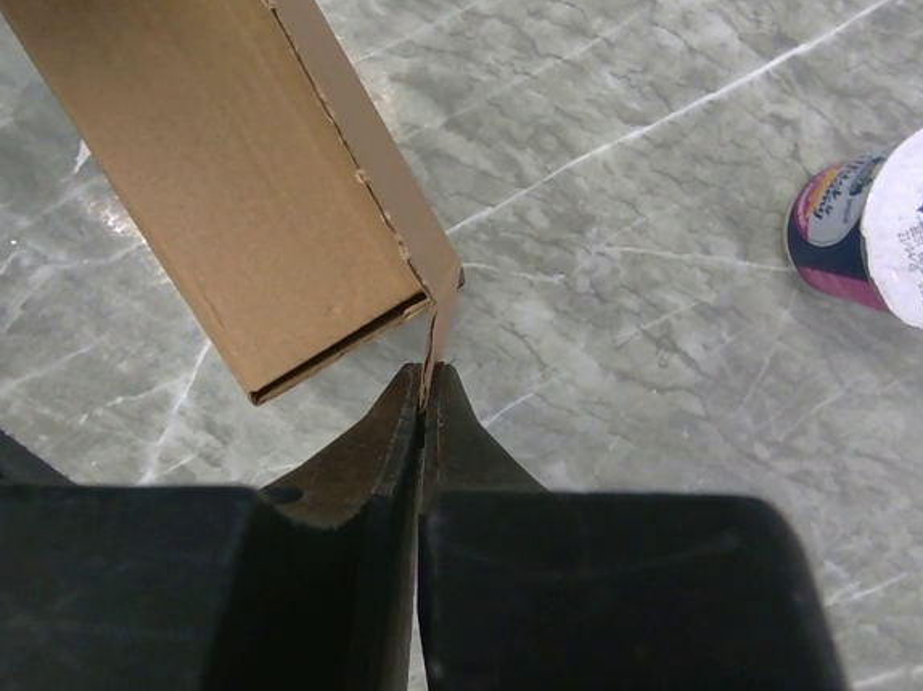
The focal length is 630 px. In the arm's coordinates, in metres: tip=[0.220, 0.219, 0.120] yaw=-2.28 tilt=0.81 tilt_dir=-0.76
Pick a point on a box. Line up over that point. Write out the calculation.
Box: at (177, 36)
Going straight down, the gripper lands at: (426, 327)
Error right in the picture ≈ -0.056 m
Error up in the picture ≈ 0.079 m
Picture right, in the arm's axes = (cos(yaw), sin(yaw)) = (cos(-2.28), sin(-2.28)) = (-0.651, -0.759)
Picture up, in the arm's axes = (-sin(yaw), cos(yaw)) = (0.759, -0.651)
Move = error right * picture right + error up * picture up = -0.056 * (-0.651, -0.759) + 0.079 * (0.759, -0.651) = (0.096, -0.009) m
New position = tip + move = (0.220, 0.219) + (0.096, -0.009) = (0.316, 0.210) m
Length of the move = sqrt(0.096^2 + (-0.009)^2) = 0.096 m
Lined up to begin with (within 0.02 m)? 0.096 >= 0.02, so no
